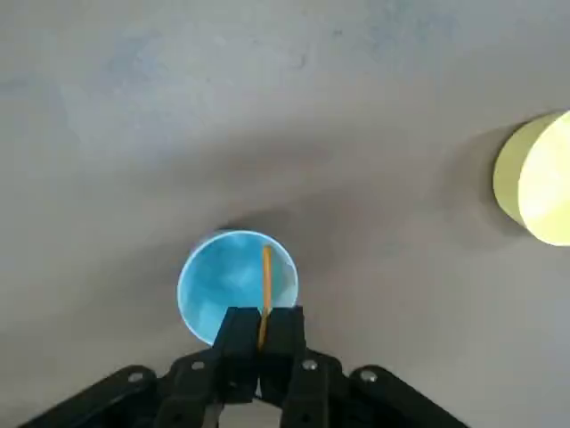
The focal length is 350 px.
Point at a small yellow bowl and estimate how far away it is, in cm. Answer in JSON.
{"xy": [539, 160], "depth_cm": 31.3}
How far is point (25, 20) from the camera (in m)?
0.228
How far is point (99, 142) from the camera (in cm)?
25.6
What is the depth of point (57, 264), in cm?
27.6
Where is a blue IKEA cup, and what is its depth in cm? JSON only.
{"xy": [220, 278], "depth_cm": 28.8}
